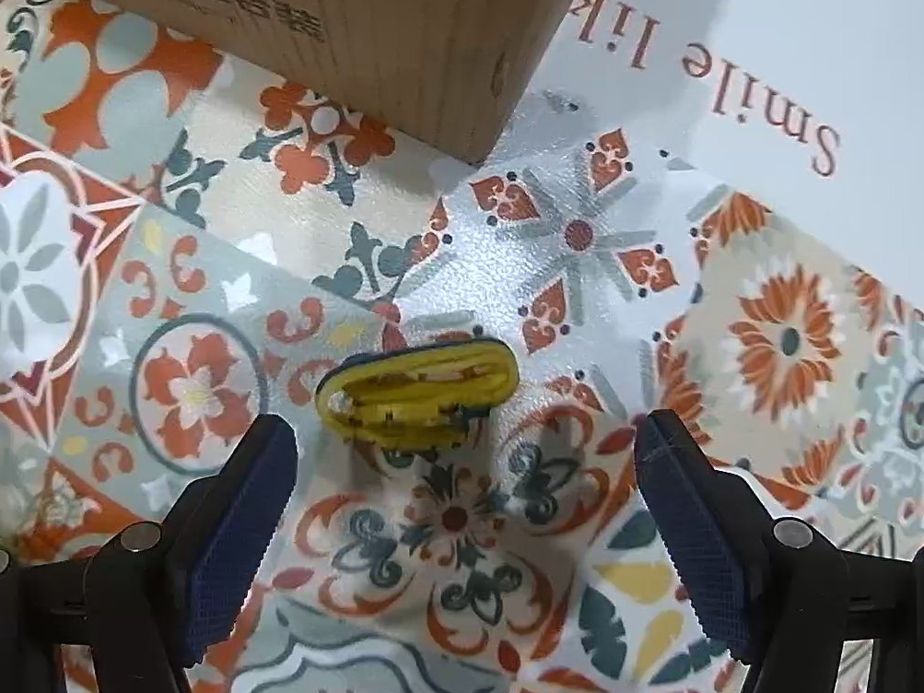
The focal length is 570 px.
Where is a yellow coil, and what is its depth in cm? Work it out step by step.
Pixel: (418, 387)
Edge pixels: (319, 417), (519, 384)
Size in the image = √((519 - 319)² + (417 - 384)²) = 203 px
Physical size ≈ 5.4 cm
Depth = focal length · physical size / size in the image = 570 · 5.4 / 203 = 15.2 cm
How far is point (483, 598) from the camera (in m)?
0.17
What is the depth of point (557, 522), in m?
0.17
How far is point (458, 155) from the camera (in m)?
0.17
